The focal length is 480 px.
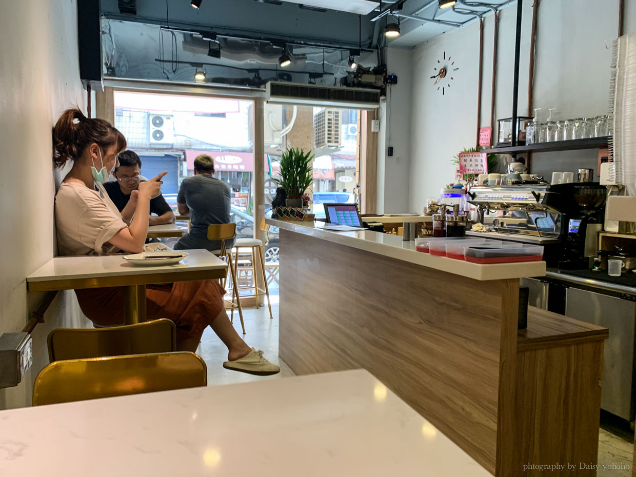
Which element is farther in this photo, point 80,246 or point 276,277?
point 276,277

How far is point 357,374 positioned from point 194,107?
5.35m

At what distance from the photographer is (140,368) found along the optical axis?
120cm

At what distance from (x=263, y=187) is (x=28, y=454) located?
5.37 metres

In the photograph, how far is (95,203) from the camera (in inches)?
94.9

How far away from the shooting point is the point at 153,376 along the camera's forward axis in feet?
3.94

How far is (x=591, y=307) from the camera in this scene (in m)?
2.91

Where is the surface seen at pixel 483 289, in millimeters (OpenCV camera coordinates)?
(581, 177, 1681)

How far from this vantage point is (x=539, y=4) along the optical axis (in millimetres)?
4336

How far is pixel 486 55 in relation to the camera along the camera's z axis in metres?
5.00

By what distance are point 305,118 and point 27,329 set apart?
4.96m

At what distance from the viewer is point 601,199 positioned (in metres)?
3.28

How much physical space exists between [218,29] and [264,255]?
2.74 metres

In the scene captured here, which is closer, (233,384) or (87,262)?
(233,384)

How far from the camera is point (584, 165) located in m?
3.93

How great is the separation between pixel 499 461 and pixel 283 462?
1281 millimetres

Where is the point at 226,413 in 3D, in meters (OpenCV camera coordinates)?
(-0.16, 0.30, 0.83)

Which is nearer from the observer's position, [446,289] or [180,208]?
[446,289]

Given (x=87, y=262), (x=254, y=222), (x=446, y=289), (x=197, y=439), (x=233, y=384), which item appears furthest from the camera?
(x=254, y=222)

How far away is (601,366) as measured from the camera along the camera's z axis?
185 cm

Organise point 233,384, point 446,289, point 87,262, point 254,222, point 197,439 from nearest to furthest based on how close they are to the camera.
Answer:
point 197,439
point 233,384
point 446,289
point 87,262
point 254,222

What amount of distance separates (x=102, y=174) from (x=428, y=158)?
425 cm

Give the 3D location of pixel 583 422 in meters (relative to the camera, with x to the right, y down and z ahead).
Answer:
(1.03, 0.71, 1.85)
